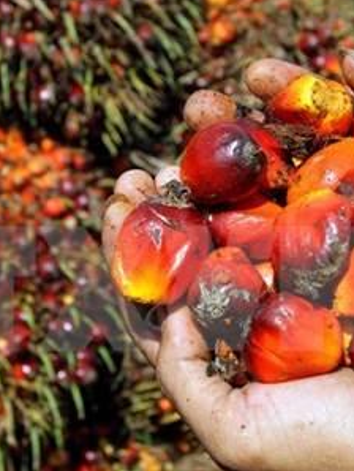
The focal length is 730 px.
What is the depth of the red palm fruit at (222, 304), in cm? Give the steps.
Endpoints: (247, 256), (207, 346)
Physical size ≈ 3.6 cm
Size in pixels = √((247 - 207)² + (346 - 256)²) = 98 px
Depth = focal length · physical size / size in pixels = 730 · 3.6 / 98 = 26.8 cm
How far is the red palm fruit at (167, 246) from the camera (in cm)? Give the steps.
Endpoints: (159, 201), (159, 305)
Physical size ≈ 3.9 cm
Size in pixels = 305 - 201 = 104 px
Depth = focal length · physical size / size in pixels = 730 · 3.9 / 104 = 27.4 cm
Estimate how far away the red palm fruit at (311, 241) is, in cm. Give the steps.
Endpoints: (321, 189), (322, 305)
Physical size ≈ 4.1 cm
Size in pixels = √((322 - 321)² + (305 - 189)²) = 116 px
Depth = focal length · physical size / size in pixels = 730 · 4.1 / 116 = 25.8 cm
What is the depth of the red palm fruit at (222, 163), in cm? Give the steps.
Endpoints: (179, 162), (265, 162)
Physical size ≈ 3.2 cm
Size in pixels = 265 - 179 = 86 px
Depth = focal length · physical size / size in pixels = 730 · 3.2 / 86 = 27.2 cm
